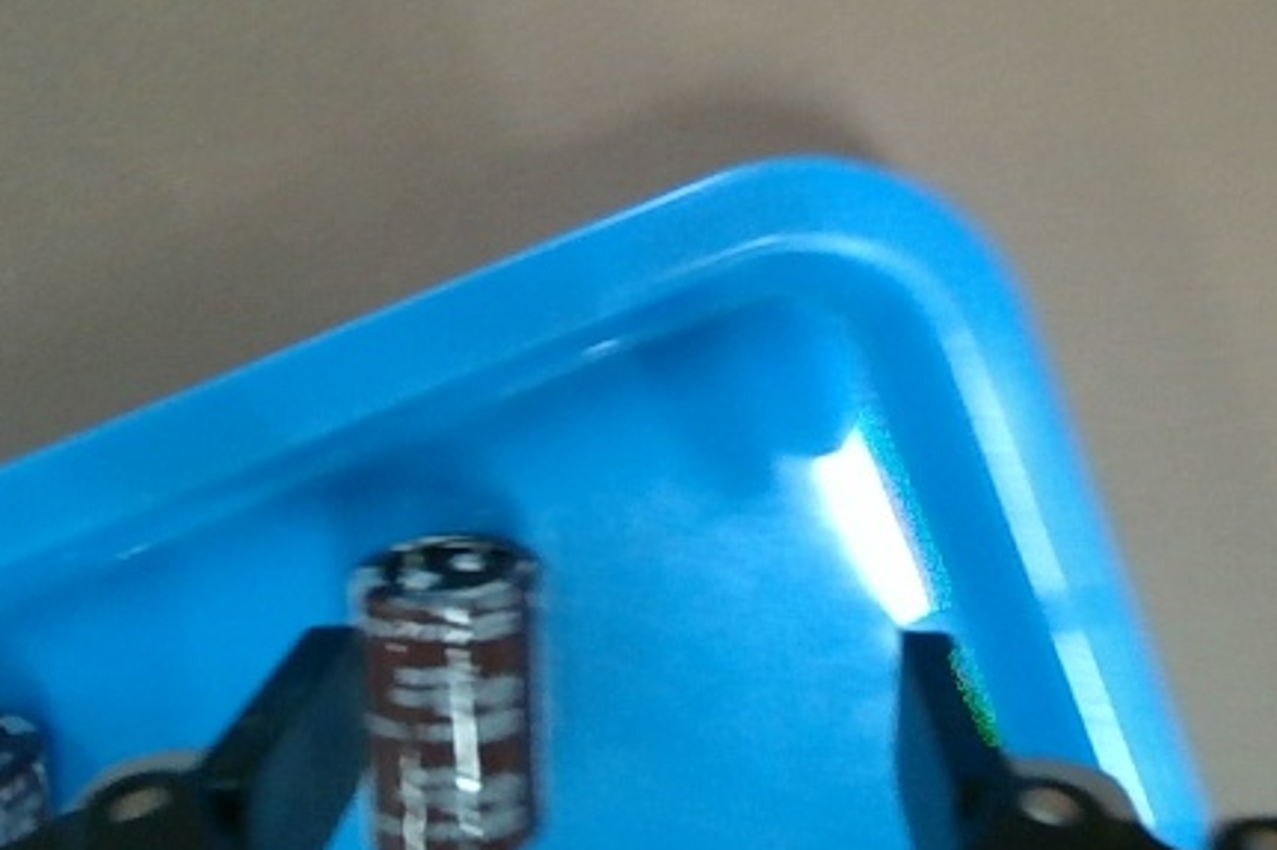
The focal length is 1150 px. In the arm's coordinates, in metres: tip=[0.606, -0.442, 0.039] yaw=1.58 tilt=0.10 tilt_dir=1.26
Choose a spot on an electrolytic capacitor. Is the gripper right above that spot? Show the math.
Electrolytic capacitor: pixel (451, 706)
Going straight down, the gripper lands at: (620, 609)
Gap right in the picture ≈ -0.026 m
Gap up in the picture ≈ -0.001 m
Picture right, in the arm's axes = (cos(yaw), sin(yaw)) = (cos(1.58), sin(1.58)) = (-0.009, 1.000)
Picture up, in the arm's axes = (-sin(yaw), cos(yaw)) = (-1.000, -0.009)
Move = gap right · picture right + gap up · picture up = -0.026 · (-0.009, 1.000) + (-0.001) · (-1.000, -0.009) = (0.001, -0.026) m
Goal = tip + move = (0.606, -0.442) + (0.001, -0.026) = (0.607, -0.468) m
Distance to move = √(0.001² + (-0.026)²) = 0.026 m
Lined up (within 0.02 m)? 0.026 ≥ 0.02, so no
